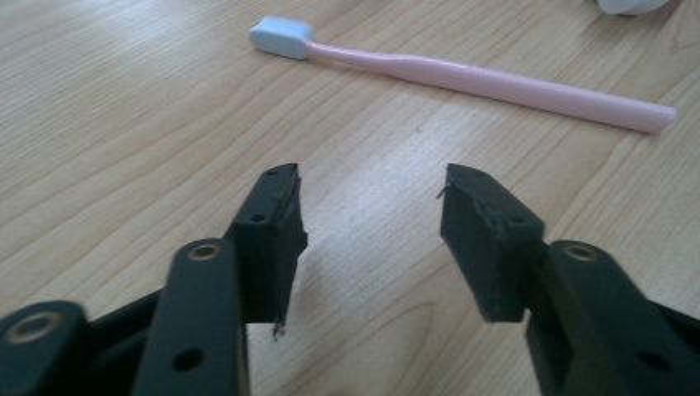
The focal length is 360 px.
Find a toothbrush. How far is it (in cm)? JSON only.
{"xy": [463, 76], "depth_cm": 16.0}
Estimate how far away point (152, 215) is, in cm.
13.8
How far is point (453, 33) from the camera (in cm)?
18.2
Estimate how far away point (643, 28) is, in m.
0.18
